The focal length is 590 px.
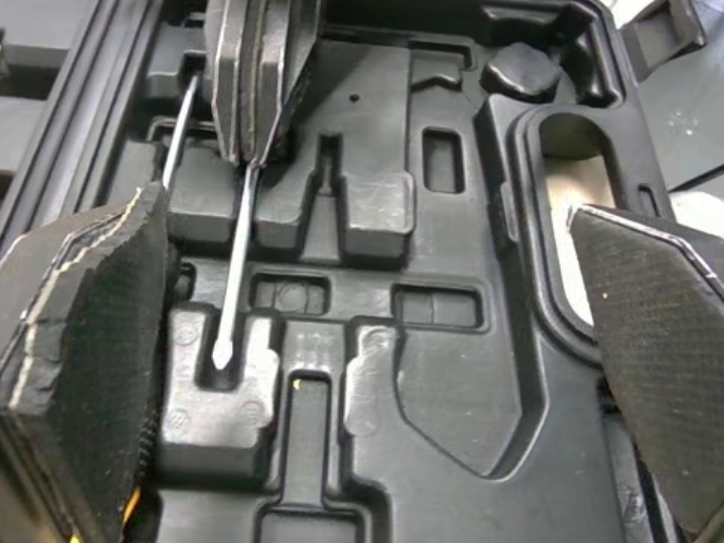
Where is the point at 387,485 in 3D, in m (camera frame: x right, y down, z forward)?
(0.006, 0.052, 0.145)

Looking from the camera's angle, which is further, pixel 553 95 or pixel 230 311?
pixel 553 95

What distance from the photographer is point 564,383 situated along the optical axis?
0.547 feet

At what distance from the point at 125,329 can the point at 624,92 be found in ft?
0.721

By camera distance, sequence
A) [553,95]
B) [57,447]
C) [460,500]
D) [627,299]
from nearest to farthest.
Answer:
1. [57,447]
2. [627,299]
3. [460,500]
4. [553,95]

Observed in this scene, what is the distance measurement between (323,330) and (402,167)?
67mm

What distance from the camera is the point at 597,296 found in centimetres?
9.7

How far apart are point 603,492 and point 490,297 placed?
0.209 feet

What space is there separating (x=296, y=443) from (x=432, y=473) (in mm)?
37

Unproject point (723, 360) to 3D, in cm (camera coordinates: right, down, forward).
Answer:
(4.1, 1.0, 6.8)

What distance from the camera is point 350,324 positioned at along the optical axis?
0.559 feet

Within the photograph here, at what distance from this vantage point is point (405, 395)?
0.539 ft

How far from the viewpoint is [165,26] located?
22.1 cm

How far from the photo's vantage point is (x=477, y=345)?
17.6cm

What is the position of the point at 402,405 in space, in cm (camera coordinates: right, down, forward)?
(1.1, 3.6, 16.2)

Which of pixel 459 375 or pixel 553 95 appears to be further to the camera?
pixel 553 95

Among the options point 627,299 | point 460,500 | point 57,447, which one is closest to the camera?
point 57,447

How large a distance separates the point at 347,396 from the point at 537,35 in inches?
7.45

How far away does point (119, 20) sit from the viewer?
217 mm

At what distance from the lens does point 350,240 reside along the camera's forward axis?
0.605ft

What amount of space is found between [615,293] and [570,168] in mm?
148

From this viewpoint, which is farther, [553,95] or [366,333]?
[553,95]

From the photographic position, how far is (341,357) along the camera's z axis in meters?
0.168
